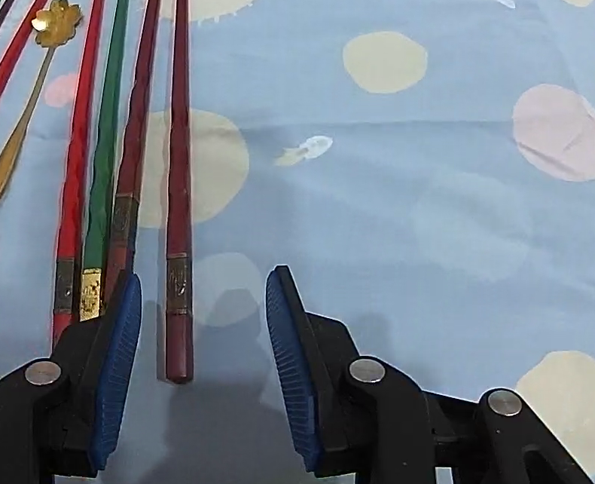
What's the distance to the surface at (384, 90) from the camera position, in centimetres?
approx. 17.1 centimetres

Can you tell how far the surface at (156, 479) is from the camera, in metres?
approx. 0.119 metres

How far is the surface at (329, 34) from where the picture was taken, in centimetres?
approx. 18.3 centimetres

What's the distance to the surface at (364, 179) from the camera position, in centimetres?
approx. 15.6 centimetres

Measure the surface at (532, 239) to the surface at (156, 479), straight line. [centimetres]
approx. 13.9 centimetres

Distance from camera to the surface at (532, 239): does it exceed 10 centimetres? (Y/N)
Y

